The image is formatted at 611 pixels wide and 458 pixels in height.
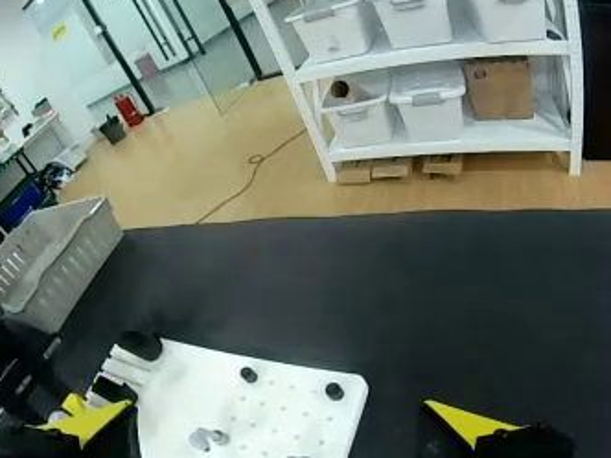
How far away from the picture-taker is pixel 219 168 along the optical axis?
245.0 cm

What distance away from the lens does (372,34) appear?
1420 millimetres

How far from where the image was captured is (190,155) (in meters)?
2.814

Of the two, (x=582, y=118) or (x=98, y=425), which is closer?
(x=98, y=425)

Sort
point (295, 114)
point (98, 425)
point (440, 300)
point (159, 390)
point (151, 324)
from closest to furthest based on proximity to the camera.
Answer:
point (98, 425), point (440, 300), point (159, 390), point (151, 324), point (295, 114)

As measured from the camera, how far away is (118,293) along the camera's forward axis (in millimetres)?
493

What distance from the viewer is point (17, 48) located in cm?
349.7

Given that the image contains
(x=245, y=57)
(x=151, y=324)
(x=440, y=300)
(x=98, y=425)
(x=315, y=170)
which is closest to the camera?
(x=98, y=425)

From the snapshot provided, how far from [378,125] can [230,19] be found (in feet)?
7.907

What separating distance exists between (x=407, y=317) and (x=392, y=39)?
50.98 inches

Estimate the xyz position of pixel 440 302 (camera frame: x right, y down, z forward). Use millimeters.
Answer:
(114, 60, 311)

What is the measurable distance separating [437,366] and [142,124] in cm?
451.8

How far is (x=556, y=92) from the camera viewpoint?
4.900 ft

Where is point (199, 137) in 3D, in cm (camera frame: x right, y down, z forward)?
(-84.3, -75.7, 301.4)

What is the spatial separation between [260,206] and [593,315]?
5.851ft

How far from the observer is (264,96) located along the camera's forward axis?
125.74 inches

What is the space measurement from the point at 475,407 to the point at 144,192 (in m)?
2.769

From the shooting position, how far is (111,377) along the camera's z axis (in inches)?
14.51

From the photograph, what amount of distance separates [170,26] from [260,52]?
1036 mm

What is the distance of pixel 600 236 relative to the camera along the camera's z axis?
0.961ft

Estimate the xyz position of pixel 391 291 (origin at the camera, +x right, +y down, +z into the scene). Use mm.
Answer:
(76, 55, 338)

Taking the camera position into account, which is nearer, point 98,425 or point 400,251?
point 98,425

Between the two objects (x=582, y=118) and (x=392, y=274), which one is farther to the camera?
(x=582, y=118)
